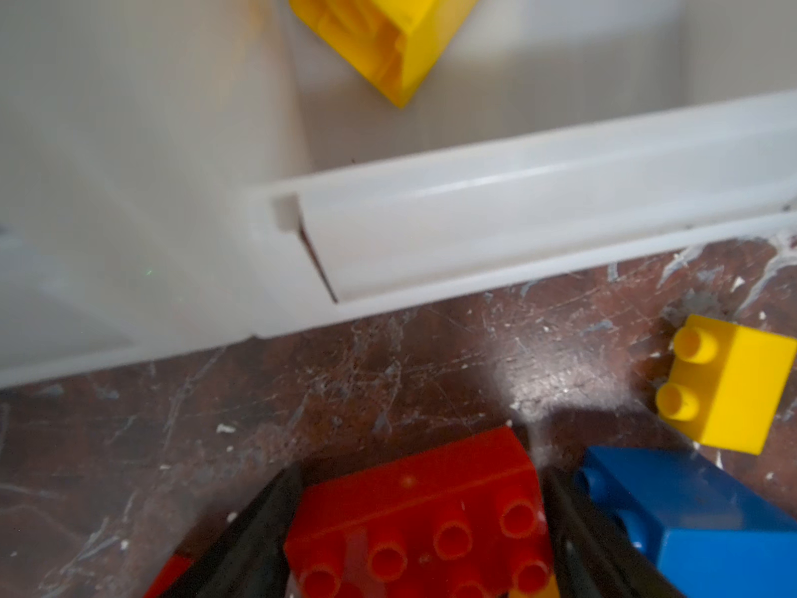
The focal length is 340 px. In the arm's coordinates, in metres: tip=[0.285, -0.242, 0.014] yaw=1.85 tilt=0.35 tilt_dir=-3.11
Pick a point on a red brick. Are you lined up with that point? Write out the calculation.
Red brick: at (411, 522)
Going straight down, the gripper lands at: (419, 491)
Error right in the picture ≈ -0.003 m
Error up in the picture ≈ 0.004 m
Picture right, in the arm's axes = (cos(yaw), sin(yaw)) = (cos(1.85), sin(1.85)) = (-0.276, 0.961)
Picture up, in the arm's axes = (-sin(yaw), cos(yaw)) = (-0.961, -0.276)
Move = error right * picture right + error up * picture up = -0.003 * (-0.276, 0.961) + 0.004 * (-0.961, -0.276) = (-0.003, -0.004) m
New position = tip + move = (0.285, -0.242) + (-0.003, -0.004) = (0.282, -0.246) m
Length of the move = sqrt((-0.003)^2 + (-0.004)^2) = 0.005 m
Lined up (within 0.02 m)? 0.005 < 0.02, so yes
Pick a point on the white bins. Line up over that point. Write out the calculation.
White bins: at (566, 207)
Going straight down, the gripper lands at: (419, 491)
Error right in the picture ≈ 0.020 m
Error up in the picture ≈ 0.068 m
Picture right, in the arm's axes = (cos(yaw), sin(yaw)) = (cos(1.85), sin(1.85)) = (-0.276, 0.961)
Picture up, in the arm's axes = (-sin(yaw), cos(yaw)) = (-0.961, -0.276)
Move = error right * picture right + error up * picture up = 0.020 * (-0.276, 0.961) + 0.068 * (-0.961, -0.276) = (-0.071, 0.000) m
New position = tip + move = (0.285, -0.242) + (-0.071, 0.000) = (0.214, -0.242) m
Length of the move = sqrt((-0.071)^2 + 0.000^2) = 0.071 m
Already lined up (within 0.02 m)? 0.071 >= 0.02, so no
